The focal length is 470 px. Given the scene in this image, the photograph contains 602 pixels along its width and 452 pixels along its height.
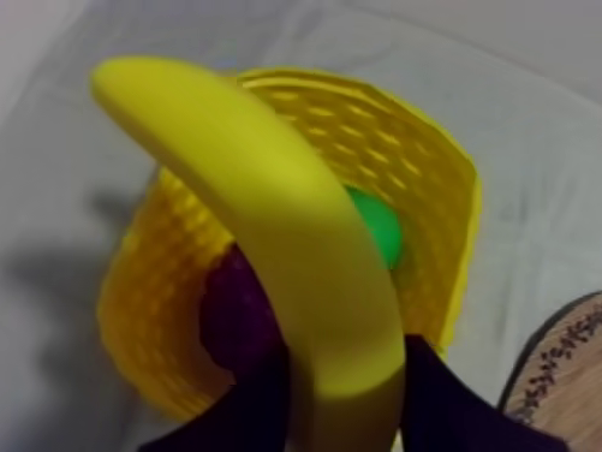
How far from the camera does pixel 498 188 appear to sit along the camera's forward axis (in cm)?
42.0

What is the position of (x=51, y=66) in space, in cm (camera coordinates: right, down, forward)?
(-29.2, -18.3, 46.0)

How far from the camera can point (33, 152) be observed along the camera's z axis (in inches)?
16.38

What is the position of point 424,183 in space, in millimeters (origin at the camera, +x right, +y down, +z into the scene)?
(93, -32, 341)

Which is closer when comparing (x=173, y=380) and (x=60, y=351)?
(x=173, y=380)

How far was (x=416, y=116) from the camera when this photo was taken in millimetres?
323

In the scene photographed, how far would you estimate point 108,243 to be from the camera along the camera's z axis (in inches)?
15.00

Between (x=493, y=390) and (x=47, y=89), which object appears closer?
(x=493, y=390)

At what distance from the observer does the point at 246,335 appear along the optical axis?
0.964 ft

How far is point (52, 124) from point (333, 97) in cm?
29.9

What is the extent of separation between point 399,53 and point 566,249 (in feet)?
0.891

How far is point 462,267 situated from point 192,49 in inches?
14.28

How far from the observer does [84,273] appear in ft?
1.214

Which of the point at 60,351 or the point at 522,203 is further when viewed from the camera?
the point at 522,203

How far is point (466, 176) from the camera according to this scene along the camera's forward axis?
0.998ft

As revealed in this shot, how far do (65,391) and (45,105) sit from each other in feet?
0.979

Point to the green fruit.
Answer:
(376, 226)

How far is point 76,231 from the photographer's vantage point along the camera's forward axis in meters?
0.385
